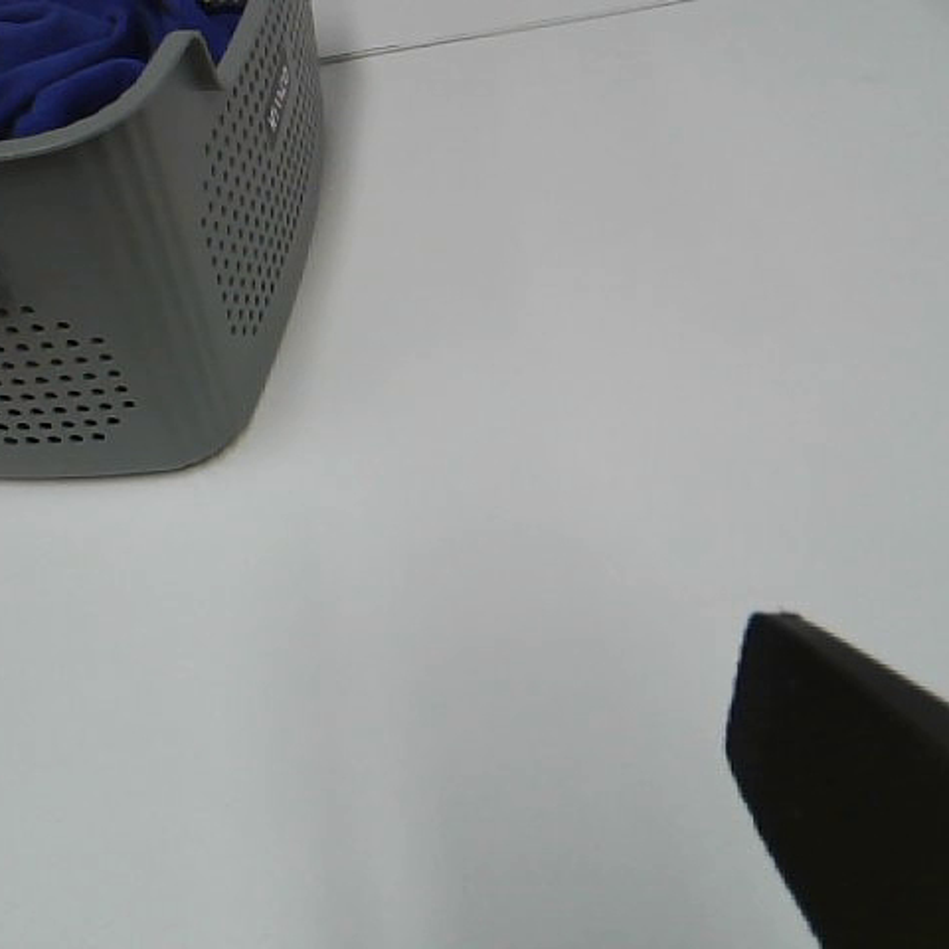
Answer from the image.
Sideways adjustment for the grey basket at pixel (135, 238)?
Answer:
2.9 inches to the left
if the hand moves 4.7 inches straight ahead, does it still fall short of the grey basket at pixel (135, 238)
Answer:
Yes
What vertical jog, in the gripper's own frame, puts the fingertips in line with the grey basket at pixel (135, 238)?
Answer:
0.4 inches up
